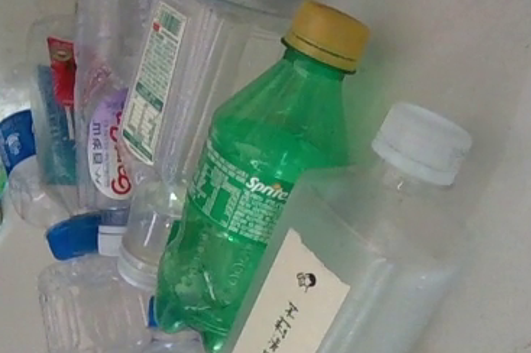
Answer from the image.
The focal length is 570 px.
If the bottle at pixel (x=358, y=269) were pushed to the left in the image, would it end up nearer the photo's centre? yes
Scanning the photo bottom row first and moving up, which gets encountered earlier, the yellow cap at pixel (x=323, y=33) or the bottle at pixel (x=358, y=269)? the bottle
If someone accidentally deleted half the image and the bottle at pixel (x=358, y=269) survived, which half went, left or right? left
